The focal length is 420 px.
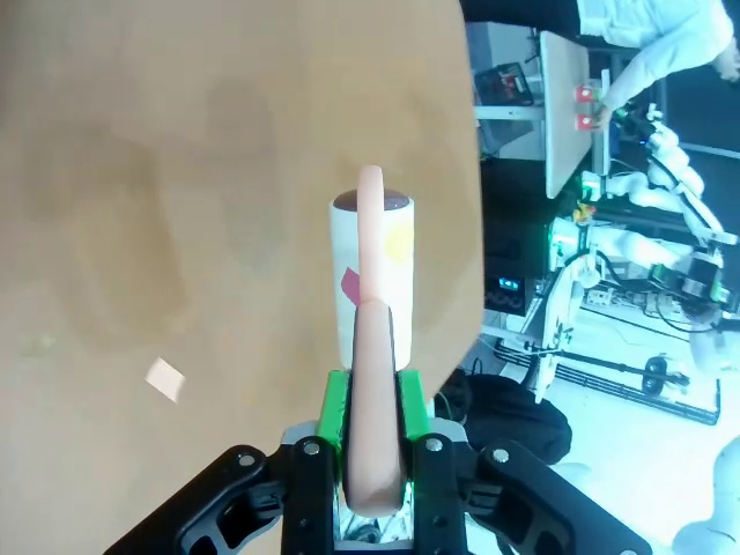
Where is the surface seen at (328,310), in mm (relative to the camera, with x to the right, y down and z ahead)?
(-38, 25, 397)

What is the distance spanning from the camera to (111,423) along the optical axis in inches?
9.16

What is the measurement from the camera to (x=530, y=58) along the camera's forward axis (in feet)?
10.765

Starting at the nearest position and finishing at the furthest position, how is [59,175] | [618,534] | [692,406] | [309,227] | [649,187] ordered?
[618,534]
[59,175]
[309,227]
[649,187]
[692,406]

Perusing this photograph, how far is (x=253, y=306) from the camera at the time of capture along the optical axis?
1.057 ft

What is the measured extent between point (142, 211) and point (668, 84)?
14.386ft

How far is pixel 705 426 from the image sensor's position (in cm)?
250.0

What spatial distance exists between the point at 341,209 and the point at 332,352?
0.833 ft

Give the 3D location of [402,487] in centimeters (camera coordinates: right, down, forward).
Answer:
(0.9, 5.6, 10.7)

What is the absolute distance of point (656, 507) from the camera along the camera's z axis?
223.7cm

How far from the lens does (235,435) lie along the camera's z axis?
0.324 m

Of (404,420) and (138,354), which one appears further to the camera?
(138,354)

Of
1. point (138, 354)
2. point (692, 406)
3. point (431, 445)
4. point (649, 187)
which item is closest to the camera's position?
point (431, 445)

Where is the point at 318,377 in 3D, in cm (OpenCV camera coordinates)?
(-4.9, 9.1, 40.2)

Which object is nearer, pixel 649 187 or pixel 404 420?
pixel 404 420

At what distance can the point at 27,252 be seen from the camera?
6.93 inches

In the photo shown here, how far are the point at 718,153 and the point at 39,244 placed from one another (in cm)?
439.2

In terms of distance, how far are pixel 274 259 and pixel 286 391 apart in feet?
0.400

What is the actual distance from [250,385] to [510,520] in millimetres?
275

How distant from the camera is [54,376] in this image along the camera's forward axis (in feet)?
0.648

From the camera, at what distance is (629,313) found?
3.729 metres

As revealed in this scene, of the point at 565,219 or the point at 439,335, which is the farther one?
the point at 565,219

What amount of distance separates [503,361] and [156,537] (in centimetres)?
318.9
